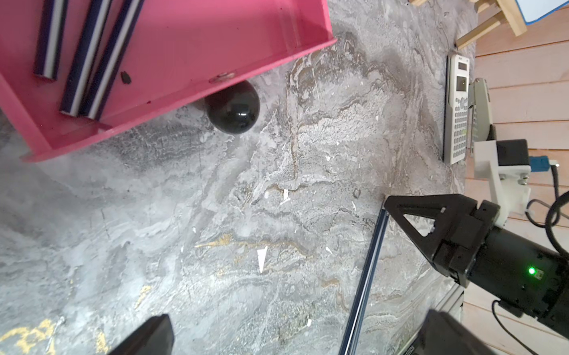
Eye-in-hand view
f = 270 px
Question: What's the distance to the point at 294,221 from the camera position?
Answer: 23.0 centimetres

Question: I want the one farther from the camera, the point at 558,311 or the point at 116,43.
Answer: the point at 558,311

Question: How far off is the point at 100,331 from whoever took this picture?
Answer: 14.5 centimetres

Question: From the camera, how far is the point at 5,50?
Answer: 10.8 centimetres

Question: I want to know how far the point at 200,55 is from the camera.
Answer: 15.3 centimetres

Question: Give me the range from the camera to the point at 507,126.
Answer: 53.0 centimetres

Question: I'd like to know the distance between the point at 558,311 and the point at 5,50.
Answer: 35.1 centimetres

